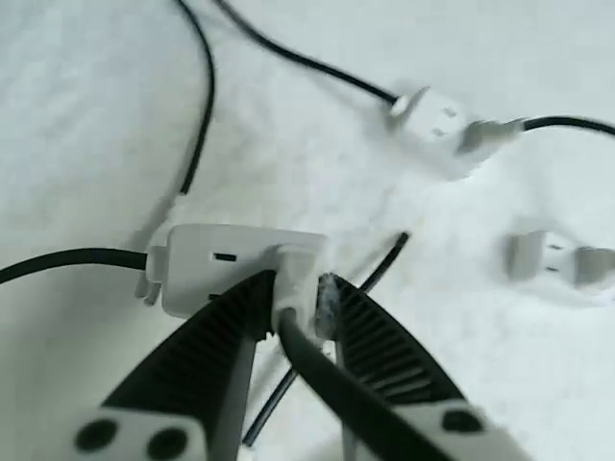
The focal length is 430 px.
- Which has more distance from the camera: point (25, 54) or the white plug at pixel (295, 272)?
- point (25, 54)
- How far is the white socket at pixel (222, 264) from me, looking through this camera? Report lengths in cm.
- 13.7 centimeters
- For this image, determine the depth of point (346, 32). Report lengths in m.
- 0.247 meters
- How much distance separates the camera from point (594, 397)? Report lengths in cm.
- 22.7 centimeters
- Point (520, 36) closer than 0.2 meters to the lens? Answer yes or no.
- no
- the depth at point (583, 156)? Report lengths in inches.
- 10.0 inches
